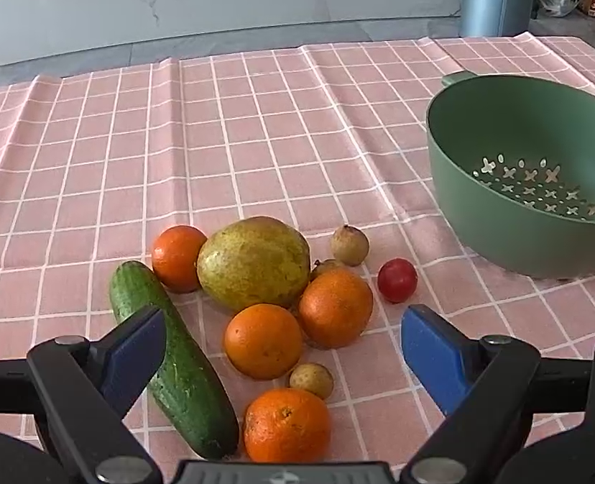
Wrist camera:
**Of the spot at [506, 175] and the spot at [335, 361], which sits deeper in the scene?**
spot at [506, 175]

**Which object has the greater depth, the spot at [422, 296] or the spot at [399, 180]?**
spot at [399, 180]

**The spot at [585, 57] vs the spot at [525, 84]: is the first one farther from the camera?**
yes

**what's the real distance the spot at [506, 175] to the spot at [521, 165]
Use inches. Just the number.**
0.8

